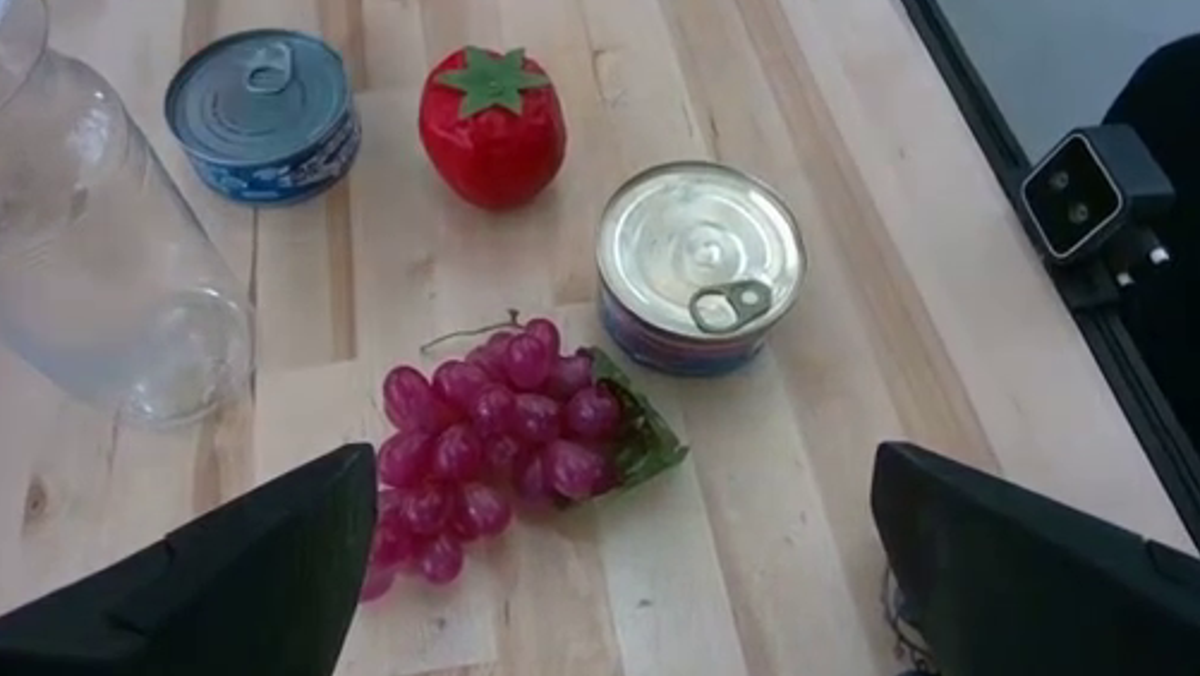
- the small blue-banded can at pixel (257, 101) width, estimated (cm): 7.8
